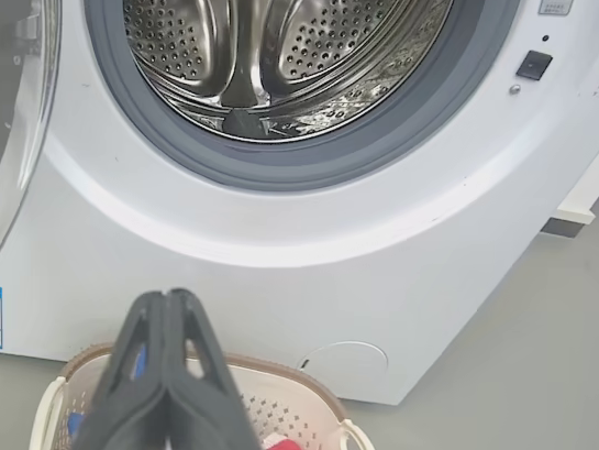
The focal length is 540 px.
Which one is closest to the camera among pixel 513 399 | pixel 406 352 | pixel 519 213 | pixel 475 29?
pixel 475 29

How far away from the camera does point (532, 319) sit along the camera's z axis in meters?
1.095

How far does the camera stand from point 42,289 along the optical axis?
549mm

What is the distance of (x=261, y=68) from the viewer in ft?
2.832

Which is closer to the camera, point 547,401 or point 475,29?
point 475,29

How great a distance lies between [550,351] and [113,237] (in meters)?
0.830

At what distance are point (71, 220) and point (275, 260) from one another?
21.3 centimetres

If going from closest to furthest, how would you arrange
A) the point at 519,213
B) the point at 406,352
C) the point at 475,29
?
the point at 475,29 → the point at 519,213 → the point at 406,352

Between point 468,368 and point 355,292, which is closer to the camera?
point 355,292

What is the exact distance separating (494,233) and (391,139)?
0.502 ft

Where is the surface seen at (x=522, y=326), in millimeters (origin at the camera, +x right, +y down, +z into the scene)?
(400, 188, 1065)

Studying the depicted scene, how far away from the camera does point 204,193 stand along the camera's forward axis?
1.738 ft

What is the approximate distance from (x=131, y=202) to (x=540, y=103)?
38.3 cm

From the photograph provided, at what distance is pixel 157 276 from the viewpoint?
22.05 inches

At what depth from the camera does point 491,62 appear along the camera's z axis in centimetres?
50.3

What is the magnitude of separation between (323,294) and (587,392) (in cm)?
60.9

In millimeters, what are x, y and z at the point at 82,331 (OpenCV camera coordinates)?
(-252, 124, 593)

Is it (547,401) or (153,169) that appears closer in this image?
(153,169)

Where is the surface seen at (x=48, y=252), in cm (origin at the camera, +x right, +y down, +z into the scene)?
(-25.6, 2.7, 52.0)

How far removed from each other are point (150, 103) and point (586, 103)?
0.373m

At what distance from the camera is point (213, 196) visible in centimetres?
53.3

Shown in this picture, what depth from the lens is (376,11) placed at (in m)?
0.826

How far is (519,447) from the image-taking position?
0.818 m
